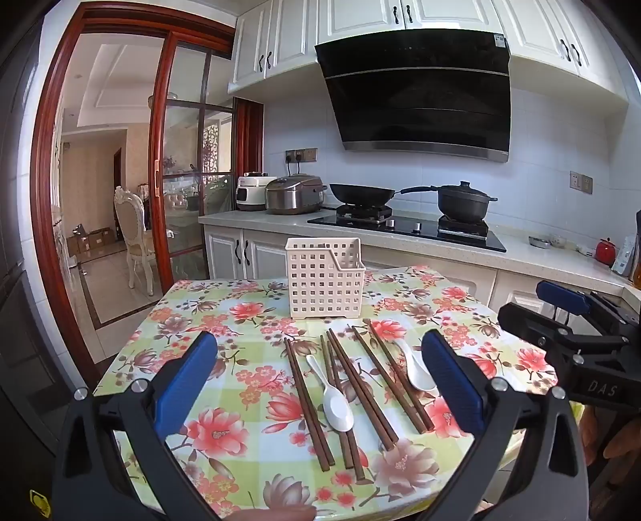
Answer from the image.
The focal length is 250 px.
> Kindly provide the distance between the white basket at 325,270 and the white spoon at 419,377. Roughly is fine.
Roughly 25 cm.
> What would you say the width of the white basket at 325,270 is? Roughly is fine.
Roughly 14 cm.
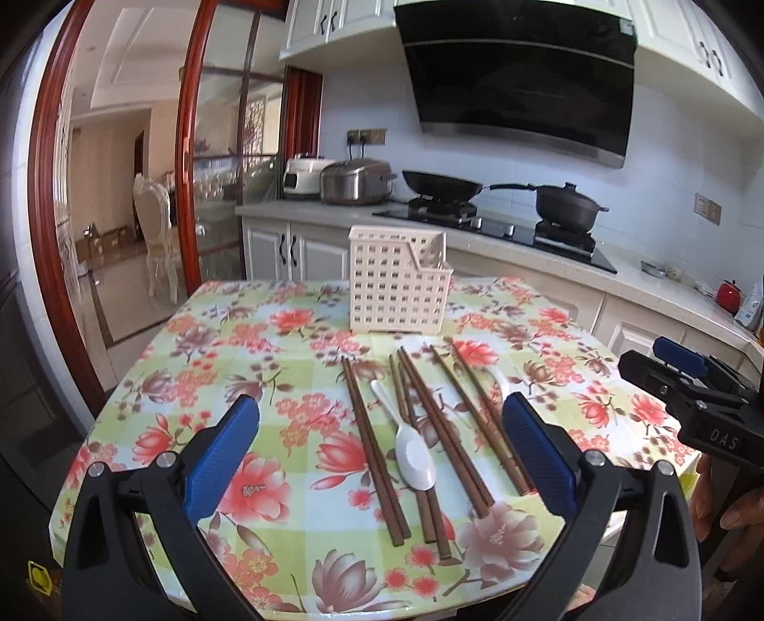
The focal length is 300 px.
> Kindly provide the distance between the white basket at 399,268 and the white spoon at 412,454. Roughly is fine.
Roughly 25 cm.
